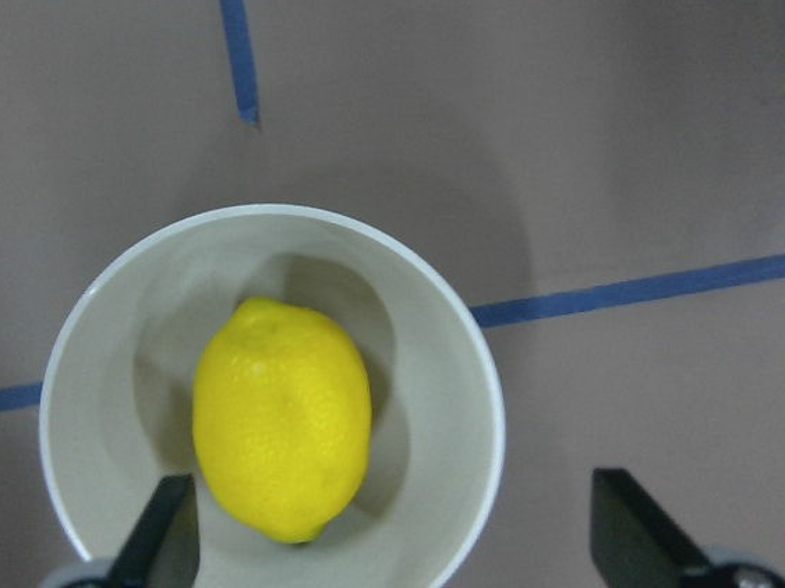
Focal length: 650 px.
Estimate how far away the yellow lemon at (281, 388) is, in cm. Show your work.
Physical size ~ 8.8 cm
Opposite edges: (281, 303), (281, 541)
Apparent size = 541 - 303 = 238 px
Distance from the camera = focal length * physical size / apparent size = 650 * 8.8 / 238 = 24.0 cm
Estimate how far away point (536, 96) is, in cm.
26.4
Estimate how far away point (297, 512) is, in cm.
23.2
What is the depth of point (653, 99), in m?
0.263
